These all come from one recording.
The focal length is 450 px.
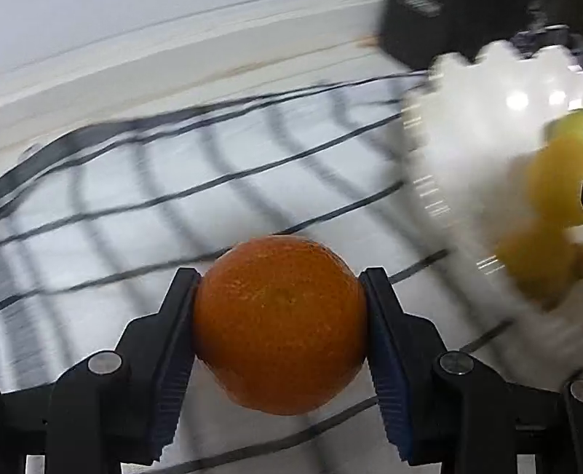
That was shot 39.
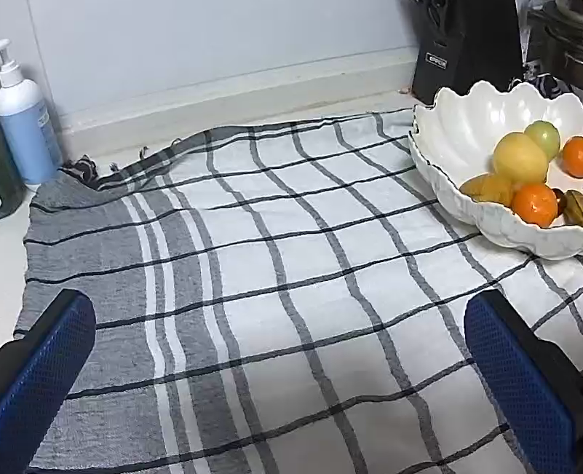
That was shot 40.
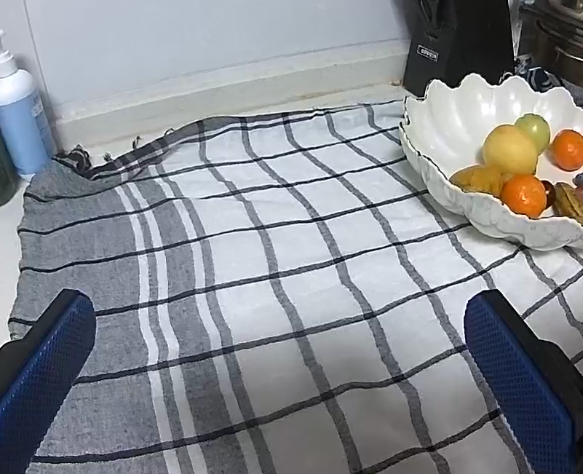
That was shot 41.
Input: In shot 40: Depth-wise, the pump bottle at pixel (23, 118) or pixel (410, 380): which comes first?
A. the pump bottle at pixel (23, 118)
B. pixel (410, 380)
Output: B
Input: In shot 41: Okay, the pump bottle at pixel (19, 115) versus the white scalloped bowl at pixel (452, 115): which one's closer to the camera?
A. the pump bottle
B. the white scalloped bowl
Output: A
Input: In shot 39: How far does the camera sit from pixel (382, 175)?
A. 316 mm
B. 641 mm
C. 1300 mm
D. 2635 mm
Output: A
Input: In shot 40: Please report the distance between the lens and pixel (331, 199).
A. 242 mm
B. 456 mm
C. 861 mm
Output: B
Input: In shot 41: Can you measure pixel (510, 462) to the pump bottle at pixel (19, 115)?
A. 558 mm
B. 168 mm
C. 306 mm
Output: A
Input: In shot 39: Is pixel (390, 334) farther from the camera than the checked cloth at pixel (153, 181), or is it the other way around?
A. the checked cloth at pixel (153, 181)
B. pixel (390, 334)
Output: A
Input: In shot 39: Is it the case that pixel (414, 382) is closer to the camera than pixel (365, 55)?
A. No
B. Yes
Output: B
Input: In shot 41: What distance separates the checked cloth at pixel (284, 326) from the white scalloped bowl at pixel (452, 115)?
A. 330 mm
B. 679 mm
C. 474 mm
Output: A
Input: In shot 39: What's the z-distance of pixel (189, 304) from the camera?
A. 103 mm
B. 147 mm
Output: A
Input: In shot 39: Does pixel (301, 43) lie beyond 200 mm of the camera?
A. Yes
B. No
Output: A
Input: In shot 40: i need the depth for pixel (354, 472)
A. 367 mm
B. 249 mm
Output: B
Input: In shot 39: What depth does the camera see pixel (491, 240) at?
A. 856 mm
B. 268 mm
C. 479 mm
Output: B
